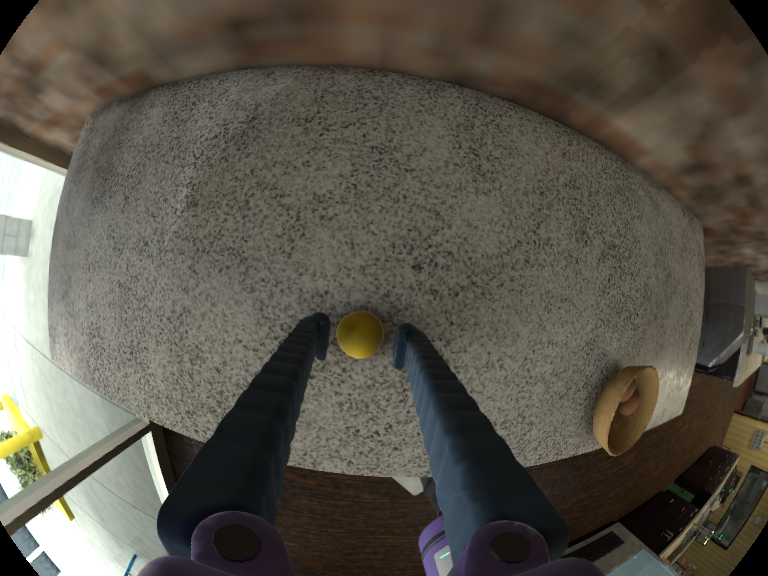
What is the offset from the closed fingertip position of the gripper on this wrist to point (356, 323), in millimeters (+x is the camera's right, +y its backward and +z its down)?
(-7, -8, -18)

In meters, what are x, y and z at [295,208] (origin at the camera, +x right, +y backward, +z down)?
(-0.113, -0.324, -0.102)

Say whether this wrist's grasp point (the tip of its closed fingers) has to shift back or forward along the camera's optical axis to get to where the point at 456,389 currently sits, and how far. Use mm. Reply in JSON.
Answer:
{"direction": "back", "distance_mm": 160}

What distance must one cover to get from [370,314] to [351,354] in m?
0.053

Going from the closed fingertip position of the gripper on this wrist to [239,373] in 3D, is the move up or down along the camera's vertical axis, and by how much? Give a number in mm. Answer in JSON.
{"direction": "down", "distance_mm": 58}

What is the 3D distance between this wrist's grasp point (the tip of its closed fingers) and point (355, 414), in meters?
0.117

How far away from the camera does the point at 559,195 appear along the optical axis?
35.4cm

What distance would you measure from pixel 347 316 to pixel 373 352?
5.3cm

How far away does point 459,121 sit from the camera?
13.39 inches

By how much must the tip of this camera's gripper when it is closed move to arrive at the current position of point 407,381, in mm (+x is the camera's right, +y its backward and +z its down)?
(55, -41, 64)

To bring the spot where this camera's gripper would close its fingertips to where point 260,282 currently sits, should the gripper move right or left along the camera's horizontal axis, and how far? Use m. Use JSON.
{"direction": "left", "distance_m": 0.133}

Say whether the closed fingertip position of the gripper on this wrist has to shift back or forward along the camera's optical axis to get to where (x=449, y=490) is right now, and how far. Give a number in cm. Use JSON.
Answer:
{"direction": "back", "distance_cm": 22.1}

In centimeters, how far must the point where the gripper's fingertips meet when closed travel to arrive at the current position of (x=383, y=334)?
3.6

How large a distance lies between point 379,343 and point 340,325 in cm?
5.1

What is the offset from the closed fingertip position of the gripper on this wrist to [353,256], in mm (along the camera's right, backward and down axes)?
(-13, -34, -97)

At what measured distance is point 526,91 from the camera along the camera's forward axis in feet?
1.016

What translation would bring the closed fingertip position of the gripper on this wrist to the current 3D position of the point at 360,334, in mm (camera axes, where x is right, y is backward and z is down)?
(-2, -4, -6)

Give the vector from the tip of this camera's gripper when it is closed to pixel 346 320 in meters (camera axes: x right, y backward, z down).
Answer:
(-0.019, -0.016, -0.020)

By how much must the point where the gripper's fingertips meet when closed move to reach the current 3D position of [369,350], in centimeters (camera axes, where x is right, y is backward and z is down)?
(0.8, -1.0, 1.4)

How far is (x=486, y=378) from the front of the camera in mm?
346
